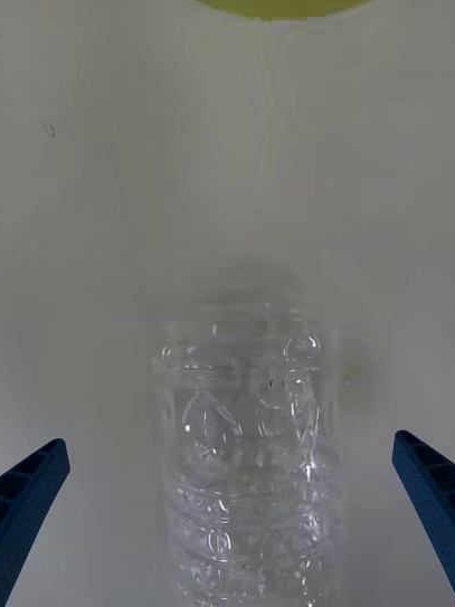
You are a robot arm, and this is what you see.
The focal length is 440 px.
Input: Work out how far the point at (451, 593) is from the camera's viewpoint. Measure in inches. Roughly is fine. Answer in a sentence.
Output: From the viewpoint of this photo, the point at (451, 593) is 7 inches away.
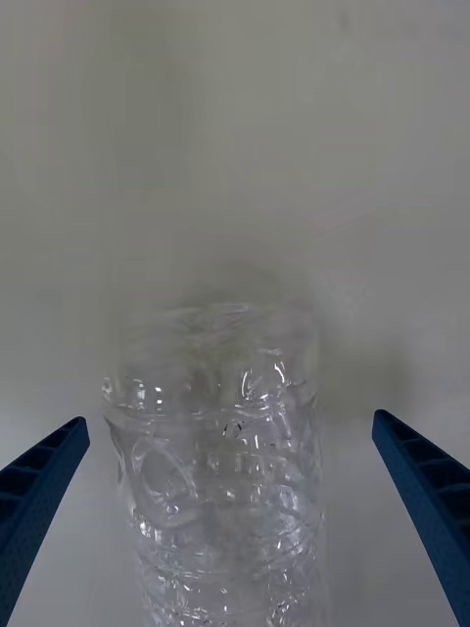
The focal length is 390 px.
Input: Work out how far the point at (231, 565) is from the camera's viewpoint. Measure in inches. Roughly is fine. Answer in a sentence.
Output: From the viewpoint of this photo, the point at (231, 565) is 6 inches away.
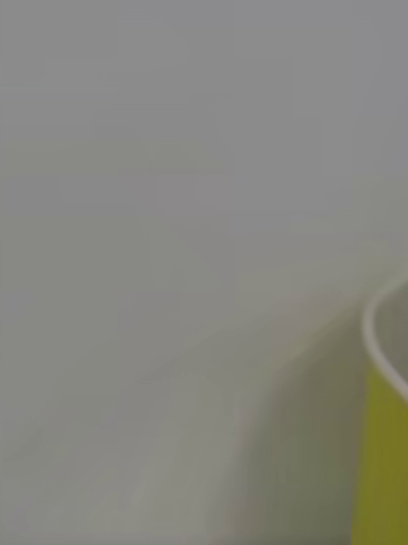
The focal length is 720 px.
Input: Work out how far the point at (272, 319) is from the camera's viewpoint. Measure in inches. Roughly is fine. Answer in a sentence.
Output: From the viewpoint of this photo, the point at (272, 319) is 17 inches away.
